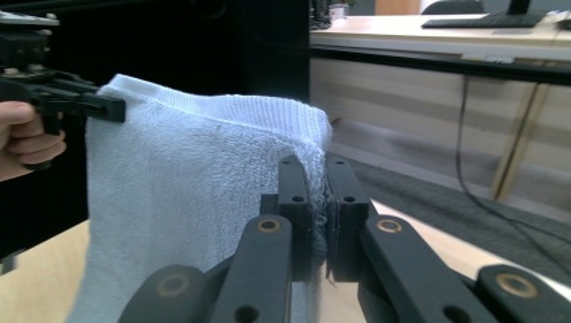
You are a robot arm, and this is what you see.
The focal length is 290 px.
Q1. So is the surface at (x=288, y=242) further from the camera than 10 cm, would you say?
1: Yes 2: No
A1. 2

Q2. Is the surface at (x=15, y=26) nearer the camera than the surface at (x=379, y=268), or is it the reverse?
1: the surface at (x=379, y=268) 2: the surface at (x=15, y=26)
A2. 1

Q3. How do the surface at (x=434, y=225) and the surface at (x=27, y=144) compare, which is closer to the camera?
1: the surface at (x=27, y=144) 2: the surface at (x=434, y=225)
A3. 1

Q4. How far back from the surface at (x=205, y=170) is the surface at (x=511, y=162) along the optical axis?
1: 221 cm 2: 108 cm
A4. 2

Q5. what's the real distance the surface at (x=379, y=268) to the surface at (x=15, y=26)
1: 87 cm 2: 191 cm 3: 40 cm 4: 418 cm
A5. 3

